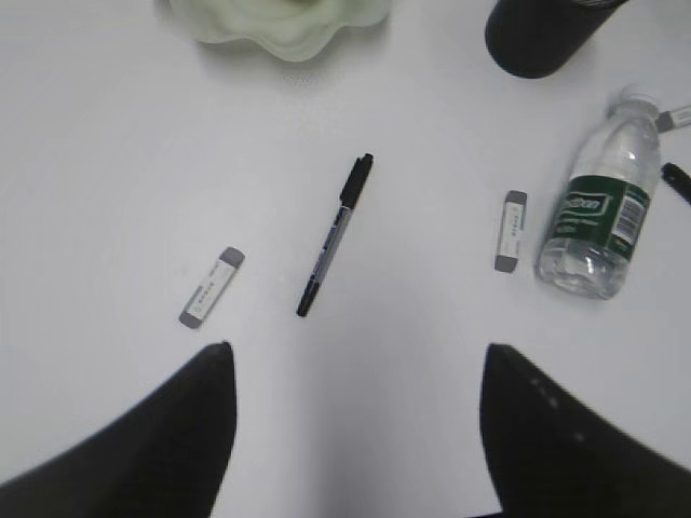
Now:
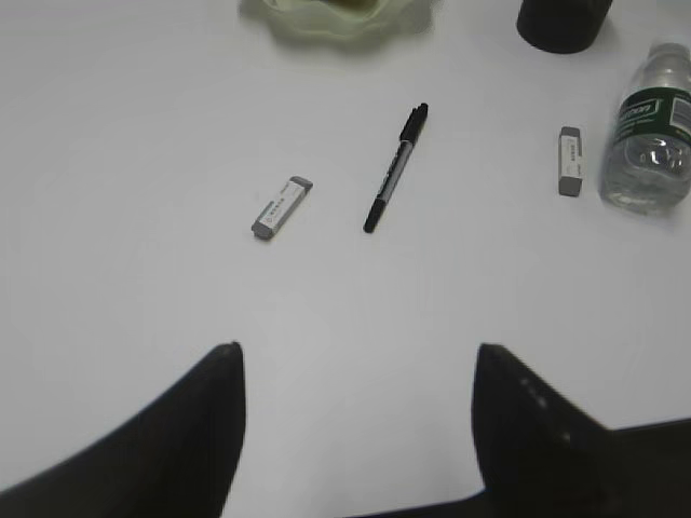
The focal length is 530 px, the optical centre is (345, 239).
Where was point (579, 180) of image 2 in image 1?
[515, 260]
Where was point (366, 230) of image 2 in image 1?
[298, 314]
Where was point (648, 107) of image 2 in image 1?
[596, 204]
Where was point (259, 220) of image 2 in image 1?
[187, 310]
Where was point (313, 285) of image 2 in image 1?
[244, 378]
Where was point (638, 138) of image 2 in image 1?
[578, 242]
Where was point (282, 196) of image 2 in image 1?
[211, 280]
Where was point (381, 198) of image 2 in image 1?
[315, 279]
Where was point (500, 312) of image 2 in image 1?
[420, 406]
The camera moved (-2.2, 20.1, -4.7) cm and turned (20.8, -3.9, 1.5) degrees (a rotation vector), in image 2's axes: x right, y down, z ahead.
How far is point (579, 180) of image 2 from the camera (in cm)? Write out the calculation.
In image 1: (515, 260)
Lens distortion: small
Corrected for the turn = (515, 260) rotated by (-20.8, 3.9, -1.5) degrees = (576, 462)
Parallax in y = 462 - 180 = 282 px
Pixels from centre = 462 - 239 = 223 px
Depth = (focal length × move down - pixels from centre × move ahead) / parallax = (530 × 20.1 - 223 × (-4.7)) / 282 = (10653 - (-1048.1)) / 282 = 11701.1 / 282 = 41.5 cm
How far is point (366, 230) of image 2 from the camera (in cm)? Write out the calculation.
In image 1: (298, 314)
Lens distortion: small
Corrected for the turn = (298, 314) rotated by (-20.8, 3.9, -1.5) degrees = (336, 531)
Parallax in y = 531 - 230 = 301 px
Pixels from centre = 531 - 239 = 292 px
Depth = (focal length × move down - pixels from centre × move ahead) / parallax = (530 × 20.1 - 292 × (-4.7)) / 301 = (10653 - (-1372.4)) / 301 = 12025.4 / 301 = 40.0 cm
